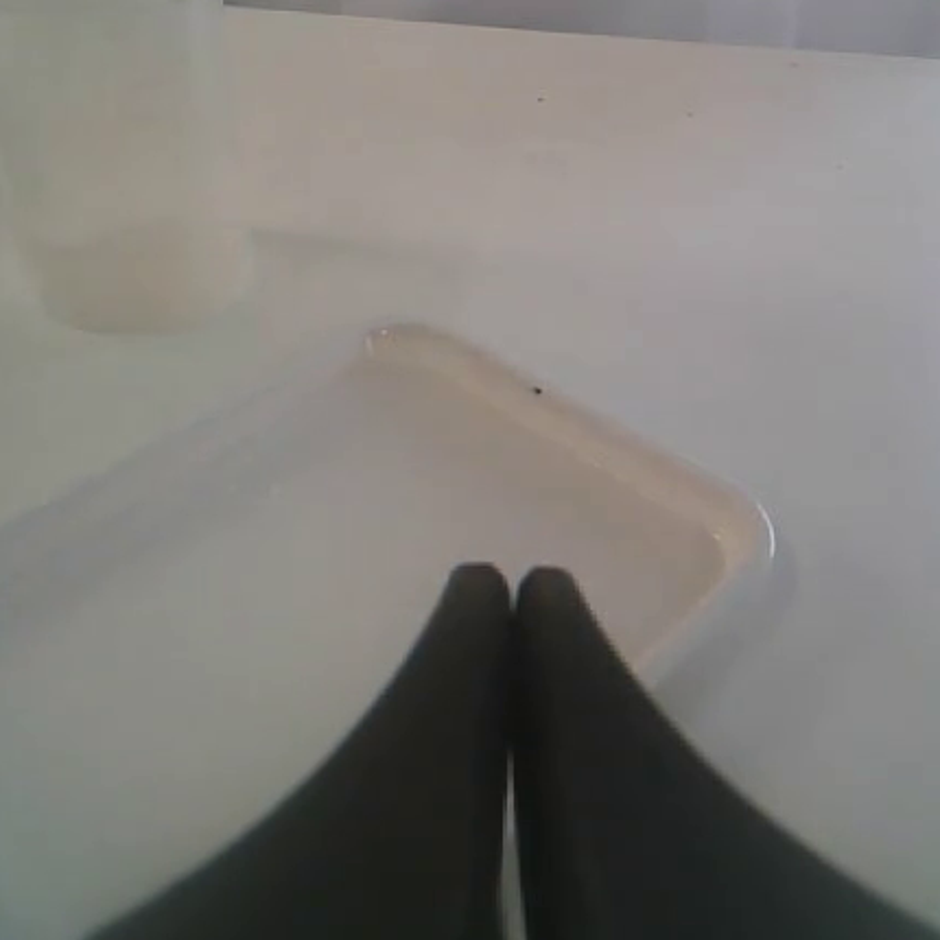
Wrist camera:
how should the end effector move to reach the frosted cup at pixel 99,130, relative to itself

Left: 12.0 cm / up: 3.3 cm / forward: 23.6 cm.

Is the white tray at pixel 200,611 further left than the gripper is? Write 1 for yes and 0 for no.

1

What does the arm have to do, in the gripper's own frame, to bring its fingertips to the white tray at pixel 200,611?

Left: 8.1 cm / down: 8.5 cm / forward: 15.4 cm.

